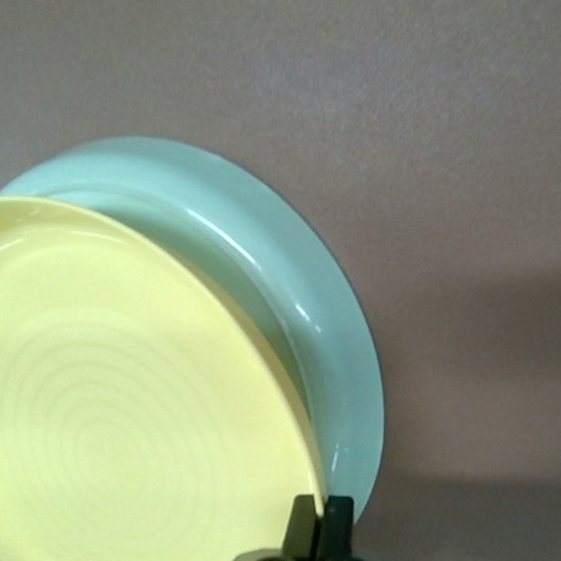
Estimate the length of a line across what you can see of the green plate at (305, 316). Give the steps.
Physical size ≈ 14.1 cm
Opposite edges: (83, 144), (384, 418)
Apparent size = √((384 − 83)² + (418 − 144)²) = 407 px
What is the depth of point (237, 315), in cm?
14.5
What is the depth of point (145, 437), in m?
0.19
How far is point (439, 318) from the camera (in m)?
0.17
